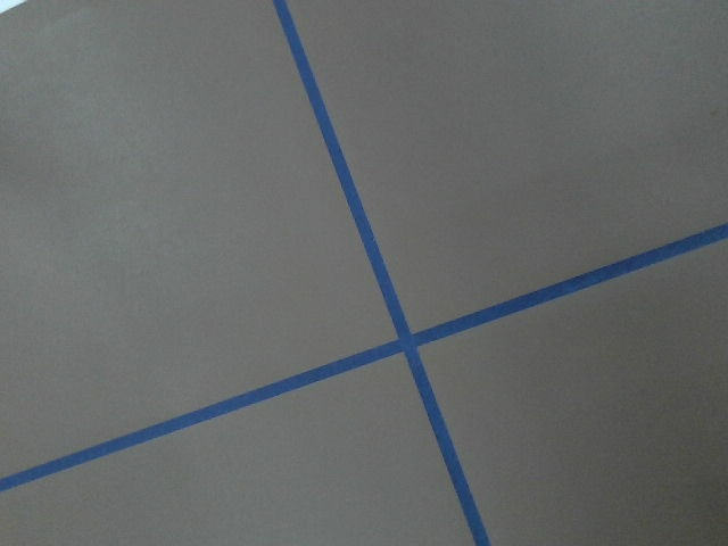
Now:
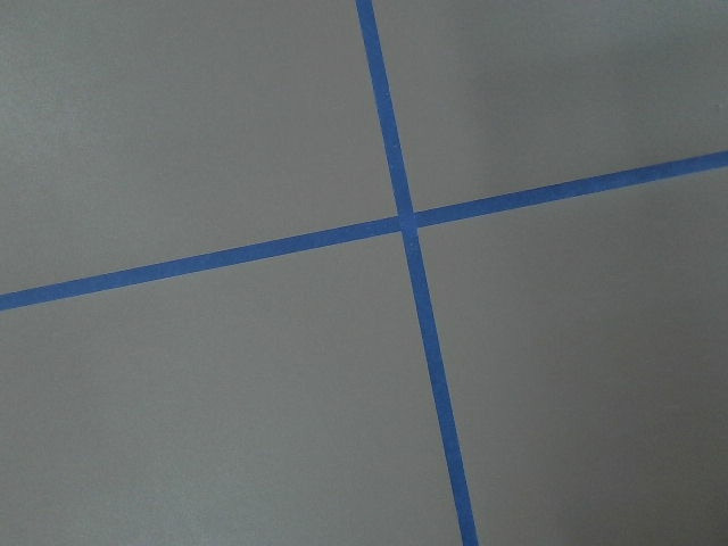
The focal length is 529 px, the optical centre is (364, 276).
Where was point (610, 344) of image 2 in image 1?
[611, 430]
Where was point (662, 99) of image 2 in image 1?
[616, 202]
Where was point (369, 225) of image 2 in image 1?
[374, 350]
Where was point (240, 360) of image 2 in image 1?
[282, 481]
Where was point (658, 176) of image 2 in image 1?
[626, 270]
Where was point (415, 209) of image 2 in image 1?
[413, 331]
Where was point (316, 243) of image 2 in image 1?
[333, 372]
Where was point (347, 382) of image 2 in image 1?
[376, 492]
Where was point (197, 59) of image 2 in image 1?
[219, 235]
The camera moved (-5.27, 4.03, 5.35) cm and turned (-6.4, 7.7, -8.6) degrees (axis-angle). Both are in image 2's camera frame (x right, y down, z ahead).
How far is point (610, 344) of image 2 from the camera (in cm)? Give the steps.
Same point in image 1: (611, 430)
Lens distortion: small
Corrected for the turn = (611, 430) rotated by (6.4, -7.7, 8.6) degrees = (505, 389)
Disparity in x = 505 - 610 = -105 px
Pixels from centre = 505 - 364 = 141 px
Depth = (focal length × move right - pixels from centre × move ahead) / disparity = (529 × (-5.27) - 141 × 5.35) / (-105) = (-2787.83 - 754.35) / (-105) = -3542.18 / (-105) = 33.7 cm
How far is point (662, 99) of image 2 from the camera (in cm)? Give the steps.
Same point in image 1: (616, 202)
Lens distortion: small
Corrected for the turn = (616, 202) rotated by (6.4, -7.7, 8.6) degrees = (549, 179)
Disparity in x = 549 - 662 = -113 px
Pixels from centre = 549 - 364 = 185 px
Depth = (focal length × move right - pixels from centre × move ahead) / disparity = (529 × (-5.27) - 185 × 5.35) / (-113) = (-2787.83 - 989.75) / (-113) = -3777.58 / (-113) = 33.4 cm
